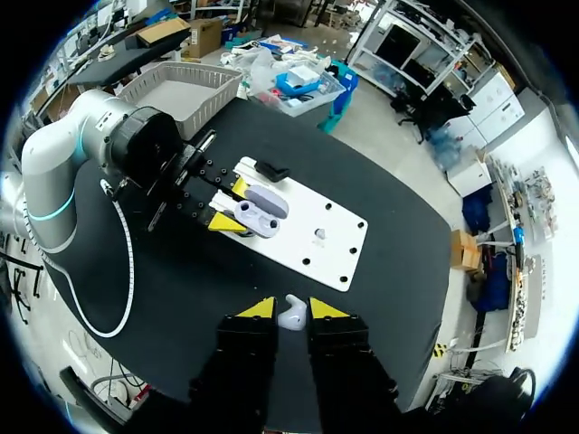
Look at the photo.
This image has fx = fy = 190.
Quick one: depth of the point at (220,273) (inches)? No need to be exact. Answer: 12
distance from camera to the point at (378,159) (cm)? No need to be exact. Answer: 163
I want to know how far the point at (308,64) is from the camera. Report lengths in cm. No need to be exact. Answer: 71
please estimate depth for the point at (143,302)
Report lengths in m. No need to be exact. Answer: 0.24
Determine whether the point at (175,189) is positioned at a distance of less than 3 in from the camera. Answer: no
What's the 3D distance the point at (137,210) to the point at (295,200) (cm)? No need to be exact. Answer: 32
